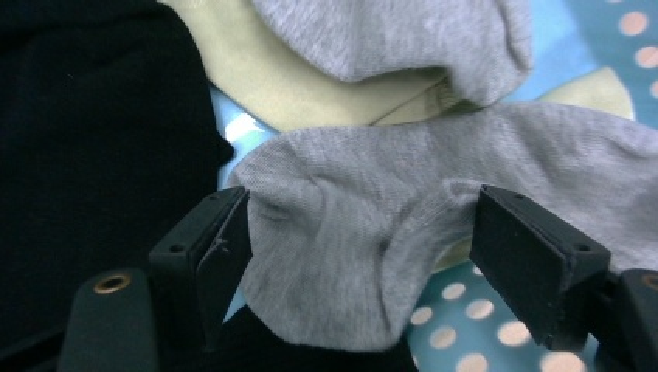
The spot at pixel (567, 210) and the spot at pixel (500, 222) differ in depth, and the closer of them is the spot at pixel (500, 222).
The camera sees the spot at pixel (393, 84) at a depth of 0.128 meters.
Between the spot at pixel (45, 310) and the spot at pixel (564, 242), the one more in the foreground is the spot at pixel (564, 242).
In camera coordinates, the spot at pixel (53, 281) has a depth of 0.114 meters.
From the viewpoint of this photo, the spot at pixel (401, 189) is 0.106 meters away.
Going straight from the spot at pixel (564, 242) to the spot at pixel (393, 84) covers 0.082 meters.
